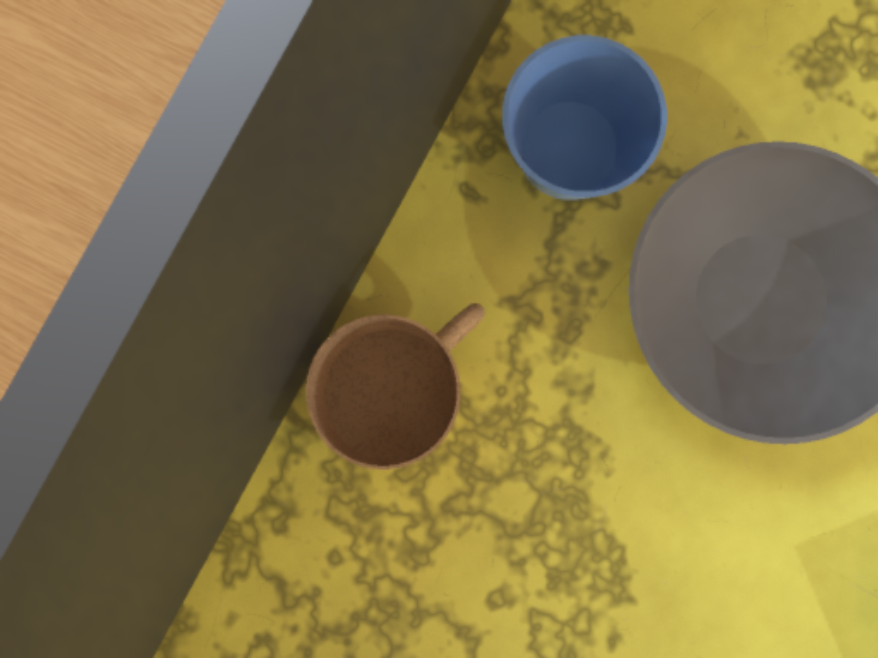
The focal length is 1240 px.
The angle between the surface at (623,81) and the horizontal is 80°.
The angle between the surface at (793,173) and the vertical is 42°.
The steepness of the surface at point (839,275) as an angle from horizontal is 37°.
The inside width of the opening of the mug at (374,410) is 76 mm.
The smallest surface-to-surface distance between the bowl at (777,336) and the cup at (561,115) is 20 mm.
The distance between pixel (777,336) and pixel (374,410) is 234 mm.
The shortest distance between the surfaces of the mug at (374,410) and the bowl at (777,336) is 78 mm.
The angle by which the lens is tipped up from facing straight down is 4°.
